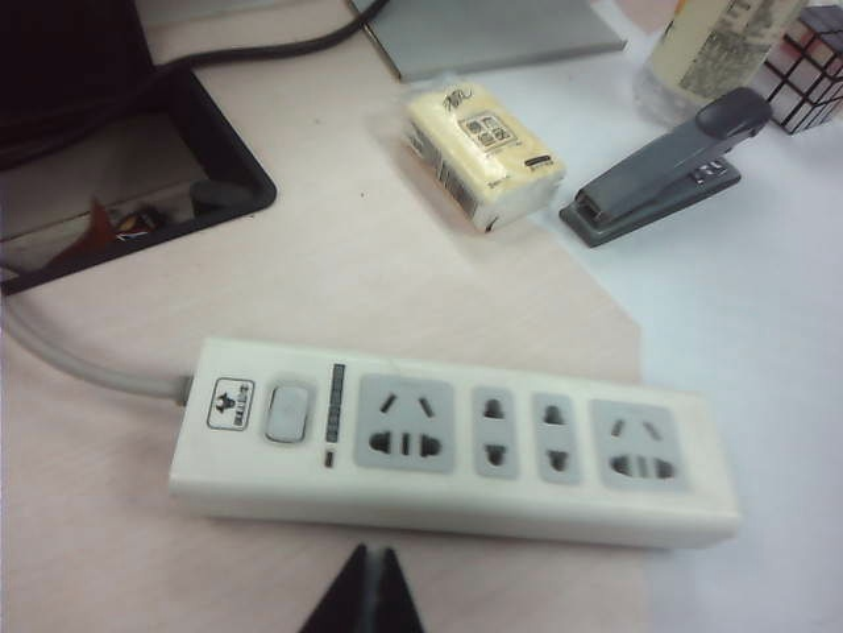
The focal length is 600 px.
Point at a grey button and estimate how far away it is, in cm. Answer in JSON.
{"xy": [287, 408], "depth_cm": 20.2}
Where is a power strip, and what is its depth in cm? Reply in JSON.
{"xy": [297, 434], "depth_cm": 19.8}
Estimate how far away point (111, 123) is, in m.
0.300
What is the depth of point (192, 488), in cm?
18.7
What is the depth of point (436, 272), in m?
0.291
